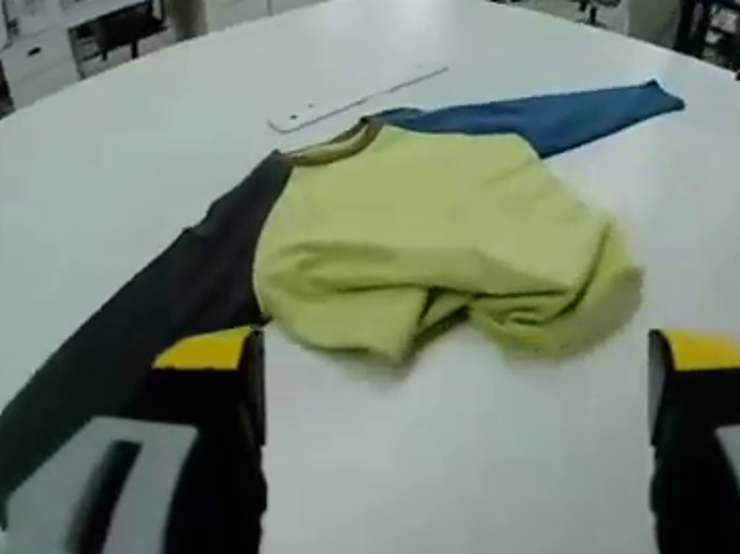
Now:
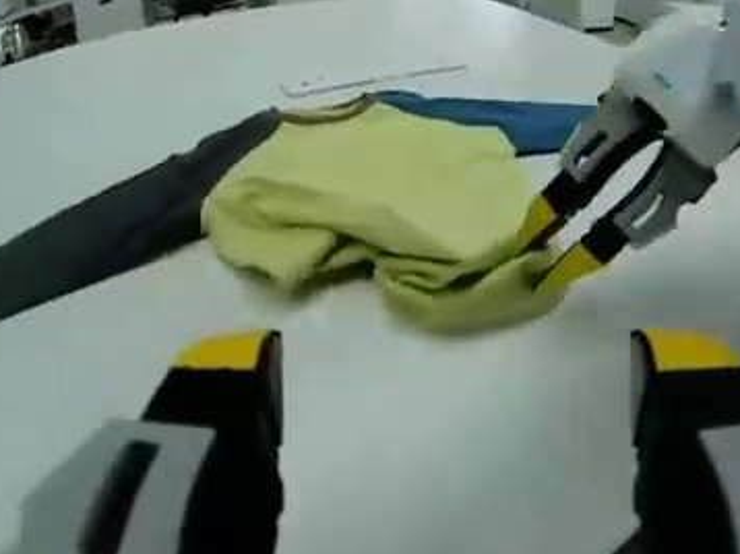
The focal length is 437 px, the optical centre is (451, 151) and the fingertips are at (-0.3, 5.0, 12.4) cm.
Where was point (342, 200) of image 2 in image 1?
[410, 251]
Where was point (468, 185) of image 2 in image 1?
[512, 201]
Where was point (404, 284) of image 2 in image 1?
[511, 322]
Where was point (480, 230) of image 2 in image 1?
[566, 251]
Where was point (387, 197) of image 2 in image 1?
[458, 236]
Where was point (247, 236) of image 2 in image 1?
[317, 311]
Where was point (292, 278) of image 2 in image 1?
[397, 348]
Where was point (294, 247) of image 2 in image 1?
[381, 313]
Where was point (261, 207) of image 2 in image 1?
[317, 274]
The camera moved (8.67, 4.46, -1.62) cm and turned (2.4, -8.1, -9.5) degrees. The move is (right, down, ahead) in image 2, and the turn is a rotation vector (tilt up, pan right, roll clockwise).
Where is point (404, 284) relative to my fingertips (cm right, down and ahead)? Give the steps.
In image 1: (511, 322)
Lens distortion: small
Corrected for the turn = (511, 322) rotated by (-2.4, 8.1, 9.5) degrees = (545, 361)
Parallax in x = 545 - 404 = 141 px
Pixels from centre = 545 - 451 = 94 px
Depth = (focal length * move right - pixels from centre * move ahead) / parallax = (437 * 8.67 - 94 * (-1.62)) / 141 = (3788.79 - (-152.28)) / 141 = 3941.07 / 141 = 28.0 cm
Right of the camera: about -3.2 cm
Down from the camera: about 8.8 cm
Offset = (right, down, depth) - fingertips = (-3.2, 8.8, 28.0) - (-0.3, 5.0, 12.4) = (-2.9, 3.8, 15.6) cm
Would closing now pinch that exact spot? no
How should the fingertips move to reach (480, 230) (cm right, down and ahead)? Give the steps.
In image 1: (566, 251)
Lens distortion: small
Corrected for the turn = (566, 251) rotated by (-2.4, 8.1, 9.5) degrees = (615, 300)
Parallax in x = 615 - 480 = 135 px
Pixels from centre = 615 - 451 = 164 px
Depth = (focal length * move right - pixels from centre * move ahead) / parallax = (437 * 8.67 - 164 * (-1.62)) / 135 = (3788.79 - (-265.68)) / 135 = 4054.47 / 135 = 30.0 cm
Right of the camera = (x - centre x) * depth / focal length = (480 - 451) * 30.0 / 437 = 2.0 cm
Down from the camera = (y - centre y) * depth / focal length = (230 - 151) * 30.0 / 437 = 5.4 cm
Offset = (right, down, depth) - fingertips = (2.0, 5.4, 30.0) - (-0.3, 5.0, 12.4) = (2.3, 0.4, 17.6) cm
Would closing now pinch that exact spot? no
